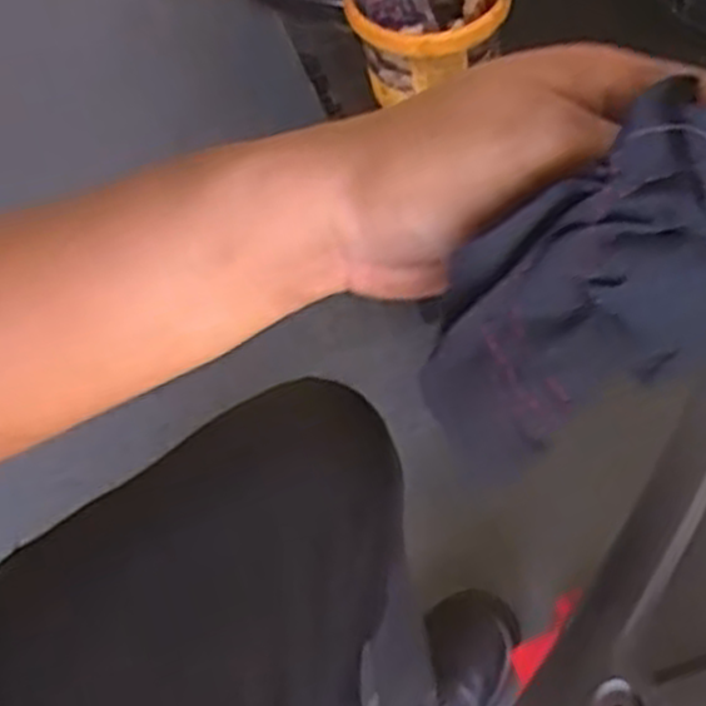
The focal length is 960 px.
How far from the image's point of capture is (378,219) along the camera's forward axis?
26.9 cm

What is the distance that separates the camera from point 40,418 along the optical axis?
336mm

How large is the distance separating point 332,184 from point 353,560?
0.997ft

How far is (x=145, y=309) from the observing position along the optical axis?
305 millimetres

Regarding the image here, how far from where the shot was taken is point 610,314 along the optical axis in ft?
0.913

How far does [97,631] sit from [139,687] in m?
0.035

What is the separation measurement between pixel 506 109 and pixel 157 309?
0.126m

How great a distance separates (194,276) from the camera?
0.297 metres

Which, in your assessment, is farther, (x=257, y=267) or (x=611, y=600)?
(x=611, y=600)

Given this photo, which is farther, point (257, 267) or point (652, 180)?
point (257, 267)

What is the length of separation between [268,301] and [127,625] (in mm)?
237

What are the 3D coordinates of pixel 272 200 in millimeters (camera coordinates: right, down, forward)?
(-24, -45, 283)

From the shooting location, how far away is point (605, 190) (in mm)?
233

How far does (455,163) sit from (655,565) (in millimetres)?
185

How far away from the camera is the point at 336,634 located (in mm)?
518

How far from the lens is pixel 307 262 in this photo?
293 millimetres

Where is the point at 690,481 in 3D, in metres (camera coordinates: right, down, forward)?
(0.131, 0.049, 0.368)

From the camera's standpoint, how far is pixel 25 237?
1.012 ft

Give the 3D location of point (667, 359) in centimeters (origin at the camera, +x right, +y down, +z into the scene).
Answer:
(10.2, 0.2, 30.6)

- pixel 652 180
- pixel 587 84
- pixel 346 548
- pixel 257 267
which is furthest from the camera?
pixel 346 548

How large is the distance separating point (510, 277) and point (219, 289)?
3.94 inches

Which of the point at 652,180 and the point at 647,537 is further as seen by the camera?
the point at 647,537

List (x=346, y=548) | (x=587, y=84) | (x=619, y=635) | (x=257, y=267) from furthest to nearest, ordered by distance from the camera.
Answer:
1. (x=346, y=548)
2. (x=619, y=635)
3. (x=257, y=267)
4. (x=587, y=84)
